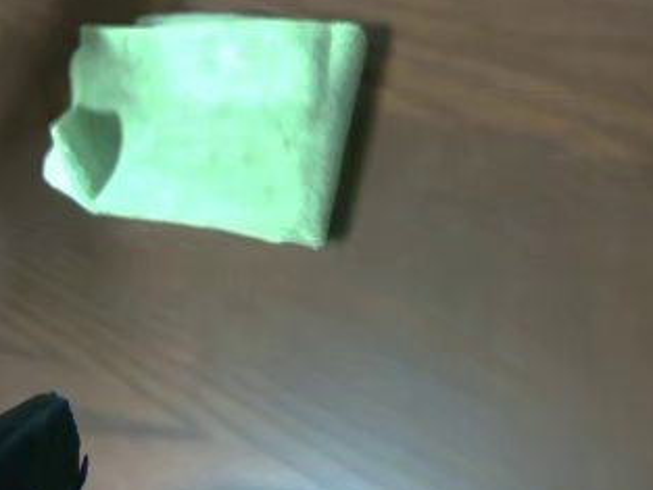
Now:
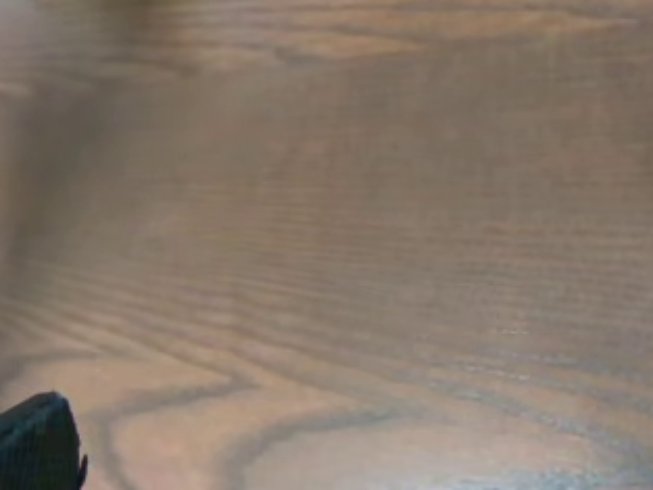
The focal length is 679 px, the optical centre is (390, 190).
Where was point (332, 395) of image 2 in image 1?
[291, 470]
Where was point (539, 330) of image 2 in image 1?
[510, 461]
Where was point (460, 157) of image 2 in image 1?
[460, 256]
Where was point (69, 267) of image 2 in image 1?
[20, 251]
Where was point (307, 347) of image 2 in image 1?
[272, 413]
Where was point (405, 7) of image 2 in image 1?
[428, 67]
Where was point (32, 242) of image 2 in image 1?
out of view
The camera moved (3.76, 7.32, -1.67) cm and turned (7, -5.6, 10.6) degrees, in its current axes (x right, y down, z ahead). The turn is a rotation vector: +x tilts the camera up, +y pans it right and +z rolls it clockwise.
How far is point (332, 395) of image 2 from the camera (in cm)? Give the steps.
Match in image 1: (291, 470)
Lens distortion: small
Corrected for the turn = (291, 470) rotated by (-7, 5.6, -10.6) degrees = (418, 579)
Parallax in y = 579 - 395 = 184 px
Pixels from centre = 579 - 190 = 389 px
Depth = (focal length * move down - pixels from centre * move ahead) / parallax = (679 * 7.32 - 389 * (-1.67)) / 184 = (4970.28 - (-649.63)) / 184 = 5619.91 / 184 = 30.5 cm
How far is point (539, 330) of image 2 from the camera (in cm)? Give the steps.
Match in image 1: (510, 461)
Lens distortion: small
Corrected for the turn = (510, 461) rotated by (-7, 5.6, -10.6) degrees = (649, 535)
Parallax in y = 535 - 330 = 205 px
Pixels from centre = 535 - 190 = 345 px
Depth = (focal length * move down - pixels from centre * move ahead) / parallax = (679 * 7.32 - 345 * (-1.67)) / 205 = (4970.28 - (-576.15)) / 205 = 5546.43 / 205 = 27.1 cm
